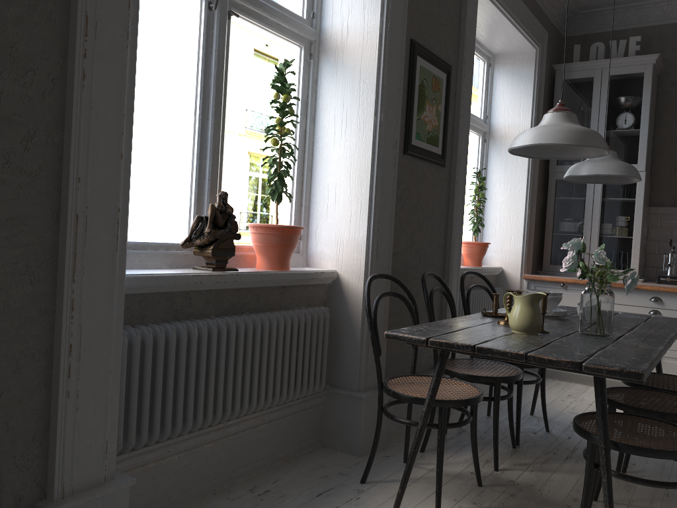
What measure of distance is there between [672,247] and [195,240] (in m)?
4.17

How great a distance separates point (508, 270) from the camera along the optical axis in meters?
5.08

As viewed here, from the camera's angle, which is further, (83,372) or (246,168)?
(246,168)

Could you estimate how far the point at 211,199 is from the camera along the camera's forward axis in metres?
2.51

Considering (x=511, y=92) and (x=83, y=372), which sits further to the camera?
(x=511, y=92)

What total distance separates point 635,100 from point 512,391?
10.5ft

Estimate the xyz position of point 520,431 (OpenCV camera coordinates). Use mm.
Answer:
(919, 1041, 3433)

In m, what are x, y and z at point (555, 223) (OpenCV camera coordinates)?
(1.73, -0.27, 5.31)

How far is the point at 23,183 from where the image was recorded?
149cm

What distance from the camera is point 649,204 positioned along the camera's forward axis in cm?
525

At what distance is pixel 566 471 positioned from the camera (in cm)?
285

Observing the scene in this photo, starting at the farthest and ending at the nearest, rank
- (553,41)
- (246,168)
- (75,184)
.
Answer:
(246,168), (553,41), (75,184)

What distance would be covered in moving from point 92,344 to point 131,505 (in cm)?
76

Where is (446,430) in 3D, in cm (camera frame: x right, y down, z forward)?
(47, 99, 329)

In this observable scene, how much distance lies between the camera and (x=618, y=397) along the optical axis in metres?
2.59

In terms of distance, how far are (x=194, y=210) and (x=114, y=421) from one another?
101cm

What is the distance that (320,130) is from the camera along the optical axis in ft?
10.0

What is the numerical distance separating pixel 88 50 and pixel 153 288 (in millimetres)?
827

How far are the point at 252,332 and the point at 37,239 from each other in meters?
1.02

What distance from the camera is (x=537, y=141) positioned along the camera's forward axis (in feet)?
7.04

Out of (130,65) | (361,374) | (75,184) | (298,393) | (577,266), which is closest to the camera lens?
(75,184)

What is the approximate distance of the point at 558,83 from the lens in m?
5.30
